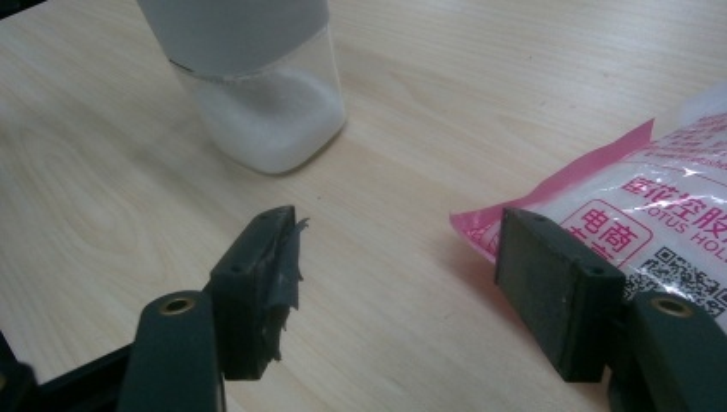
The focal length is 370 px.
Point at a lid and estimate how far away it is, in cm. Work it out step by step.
Pixel: (223, 38)
Endpoints: (158, 37), (309, 37)
Span in pixels = 309 - 158 = 151 px
Real span ≈ 6.7 cm
Distance = focal length · real span / span in pixels = 370 · 6.7 / 151 = 16.4 cm
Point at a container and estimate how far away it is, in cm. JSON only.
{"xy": [249, 48], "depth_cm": 15.6}
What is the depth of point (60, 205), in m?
0.22
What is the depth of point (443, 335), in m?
0.15
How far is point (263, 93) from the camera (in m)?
0.18
